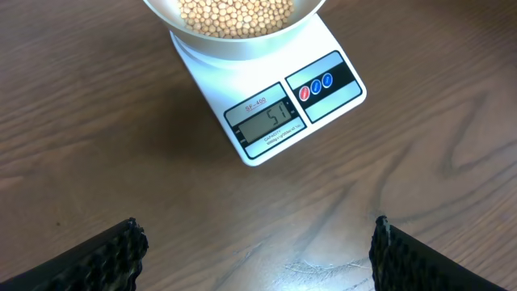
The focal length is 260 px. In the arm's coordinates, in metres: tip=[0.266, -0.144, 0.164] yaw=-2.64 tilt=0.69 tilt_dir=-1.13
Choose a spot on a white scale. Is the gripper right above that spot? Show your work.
White scale: at (278, 113)
Going straight down, the gripper lands at: (251, 219)
Gap right in the picture ≈ 0.025 m
Gap up in the picture ≈ 0.106 m
Picture right, in the arm's axes = (cos(yaw), sin(yaw)) = (cos(-2.64), sin(-2.64)) = (-0.877, -0.481)
Picture up, in the arm's axes = (-sin(yaw), cos(yaw)) = (0.481, -0.877)
Move = gap right · picture right + gap up · picture up = 0.025 · (-0.877, -0.481) + 0.106 · (0.481, -0.877) = (0.029, -0.105) m
Goal = tip + move = (0.266, -0.144) + (0.029, -0.105) = (0.295, -0.249) m
Distance to move = √(0.029² + (-0.105)²) = 0.109 m
Lined up (within 0.02 m)? 0.109 ≥ 0.02, so no
